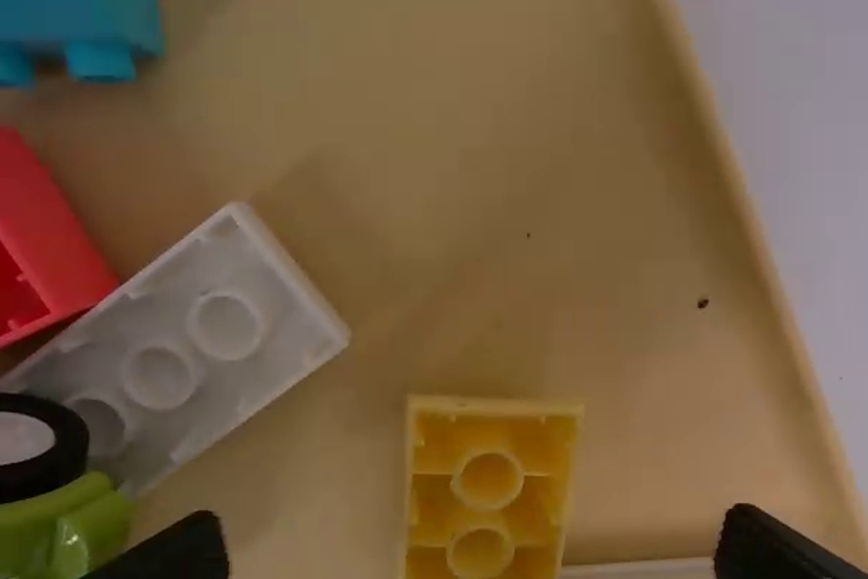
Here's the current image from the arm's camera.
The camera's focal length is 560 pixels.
Is the fingertip distance to the white block shorter than 1 inch? Reply YES or NO.
NO.
